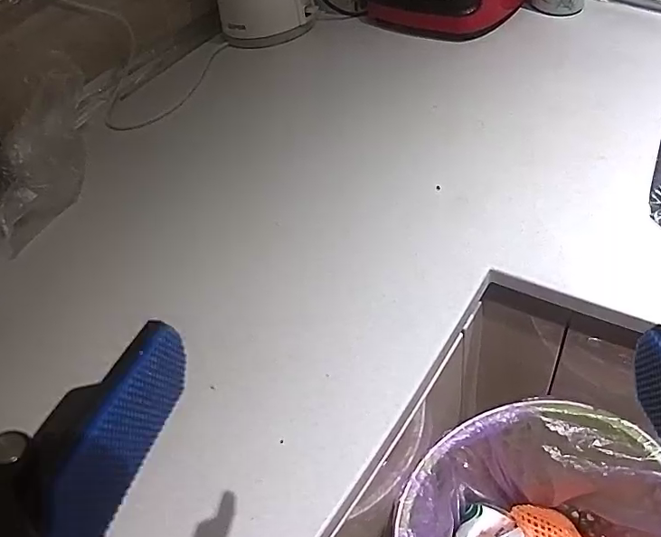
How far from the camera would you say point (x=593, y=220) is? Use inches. Roughly 17.6 in.
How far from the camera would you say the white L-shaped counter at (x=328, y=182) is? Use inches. Roughly 21.2 in.
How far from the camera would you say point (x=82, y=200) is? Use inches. Roughly 23.4 in.
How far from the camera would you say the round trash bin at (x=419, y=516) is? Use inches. Roughly 18.3 in.
